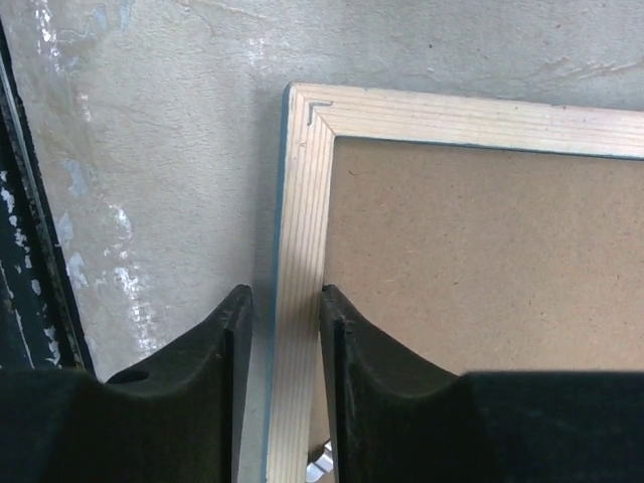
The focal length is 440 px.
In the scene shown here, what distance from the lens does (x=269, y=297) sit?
16.0cm

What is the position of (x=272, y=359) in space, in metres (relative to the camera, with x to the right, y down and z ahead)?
(-0.018, 0.042, 0.153)

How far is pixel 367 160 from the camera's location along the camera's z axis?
15.1 centimetres

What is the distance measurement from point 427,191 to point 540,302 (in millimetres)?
64

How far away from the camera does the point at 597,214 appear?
6.73 inches

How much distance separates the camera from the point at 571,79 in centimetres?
16.3

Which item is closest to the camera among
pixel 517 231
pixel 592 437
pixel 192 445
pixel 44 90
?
pixel 592 437

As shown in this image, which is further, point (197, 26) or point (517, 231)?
point (517, 231)

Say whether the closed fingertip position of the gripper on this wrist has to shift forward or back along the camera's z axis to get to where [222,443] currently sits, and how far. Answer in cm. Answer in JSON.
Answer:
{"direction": "back", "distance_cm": 6.8}

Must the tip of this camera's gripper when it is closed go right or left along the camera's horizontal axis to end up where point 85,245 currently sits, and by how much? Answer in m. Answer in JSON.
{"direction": "left", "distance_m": 0.069}

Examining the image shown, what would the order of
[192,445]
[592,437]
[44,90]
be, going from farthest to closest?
[44,90]
[192,445]
[592,437]

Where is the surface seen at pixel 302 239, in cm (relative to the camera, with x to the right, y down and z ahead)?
(-0.7, 0.0, 14.7)

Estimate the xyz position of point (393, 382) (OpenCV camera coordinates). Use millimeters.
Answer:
(11, 23, 70)

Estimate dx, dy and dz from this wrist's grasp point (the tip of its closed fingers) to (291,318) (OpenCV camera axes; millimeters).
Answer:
(2, 9, 2)

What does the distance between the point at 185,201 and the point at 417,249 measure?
0.274ft

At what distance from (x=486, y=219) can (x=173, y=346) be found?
121 millimetres

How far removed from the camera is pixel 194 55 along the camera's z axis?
0.460 feet

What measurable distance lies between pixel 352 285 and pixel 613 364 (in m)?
0.115

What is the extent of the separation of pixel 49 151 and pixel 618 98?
0.662 feet

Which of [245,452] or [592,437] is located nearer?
[592,437]

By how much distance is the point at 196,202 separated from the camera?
0.489ft

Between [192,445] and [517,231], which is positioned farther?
[517,231]

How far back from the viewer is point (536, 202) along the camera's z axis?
166mm

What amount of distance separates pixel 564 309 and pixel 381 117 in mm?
104

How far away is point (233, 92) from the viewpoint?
0.474 ft

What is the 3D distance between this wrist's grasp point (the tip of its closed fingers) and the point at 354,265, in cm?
2.7

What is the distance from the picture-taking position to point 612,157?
0.166 metres
